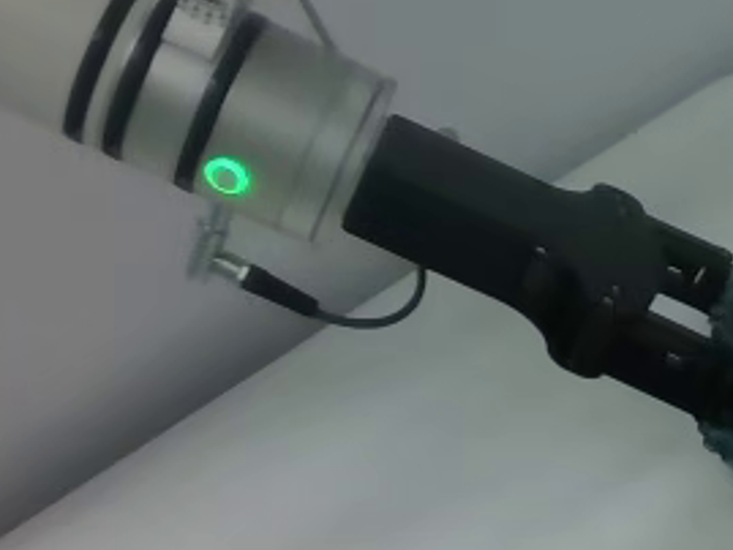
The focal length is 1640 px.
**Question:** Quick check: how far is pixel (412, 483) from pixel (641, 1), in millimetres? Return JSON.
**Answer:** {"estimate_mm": 350}

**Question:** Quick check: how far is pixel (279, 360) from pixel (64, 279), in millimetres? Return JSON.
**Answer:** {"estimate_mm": 121}

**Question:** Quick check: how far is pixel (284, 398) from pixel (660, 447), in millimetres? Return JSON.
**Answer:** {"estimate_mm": 291}

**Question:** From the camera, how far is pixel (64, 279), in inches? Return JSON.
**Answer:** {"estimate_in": 32.4}

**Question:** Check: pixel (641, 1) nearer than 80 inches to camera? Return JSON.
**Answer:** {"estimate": true}

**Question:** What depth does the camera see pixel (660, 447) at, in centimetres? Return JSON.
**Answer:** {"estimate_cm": 56.9}

